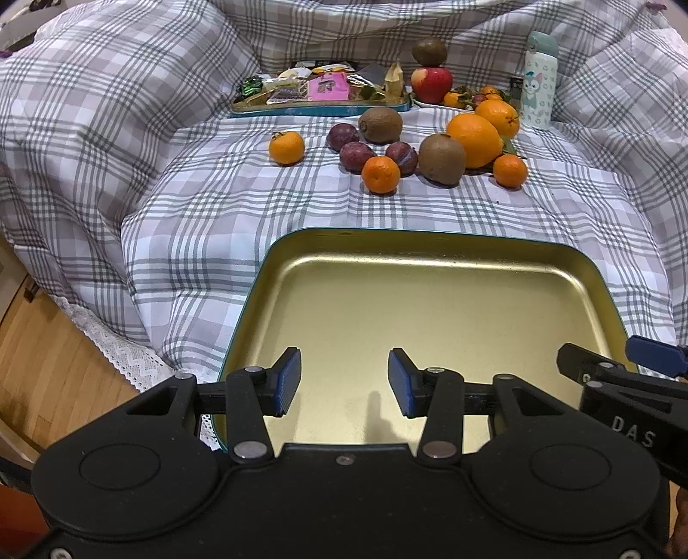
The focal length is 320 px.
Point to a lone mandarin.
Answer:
[287, 147]

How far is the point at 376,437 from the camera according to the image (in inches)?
7.64

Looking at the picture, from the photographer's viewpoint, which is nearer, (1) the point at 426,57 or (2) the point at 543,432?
(2) the point at 543,432

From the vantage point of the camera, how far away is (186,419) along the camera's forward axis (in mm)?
70

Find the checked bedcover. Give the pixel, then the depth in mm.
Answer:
(207, 224), 310 mm

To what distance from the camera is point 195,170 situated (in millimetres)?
373

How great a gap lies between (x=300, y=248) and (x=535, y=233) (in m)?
0.237

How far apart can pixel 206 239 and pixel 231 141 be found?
8.30 inches

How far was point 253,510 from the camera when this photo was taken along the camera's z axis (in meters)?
0.043

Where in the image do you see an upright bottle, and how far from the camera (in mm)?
(540, 82), 408 mm

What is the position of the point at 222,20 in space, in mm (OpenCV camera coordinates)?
(-246, -520, 449)

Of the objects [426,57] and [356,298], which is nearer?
[356,298]

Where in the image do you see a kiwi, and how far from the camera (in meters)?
(442,158), 0.312 meters

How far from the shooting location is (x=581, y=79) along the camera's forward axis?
389mm

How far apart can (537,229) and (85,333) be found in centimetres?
69.0

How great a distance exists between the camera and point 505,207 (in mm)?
313

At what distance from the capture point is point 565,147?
0.424 metres

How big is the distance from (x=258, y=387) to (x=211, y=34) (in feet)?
2.076

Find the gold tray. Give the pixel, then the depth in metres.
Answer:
[430,275], 0.278 metres

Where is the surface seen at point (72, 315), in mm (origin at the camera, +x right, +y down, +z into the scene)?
(-485, 65, 411)

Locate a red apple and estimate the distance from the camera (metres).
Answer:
(431, 78), 0.454 metres

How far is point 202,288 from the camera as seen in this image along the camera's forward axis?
11.87 inches

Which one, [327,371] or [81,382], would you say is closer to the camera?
[327,371]
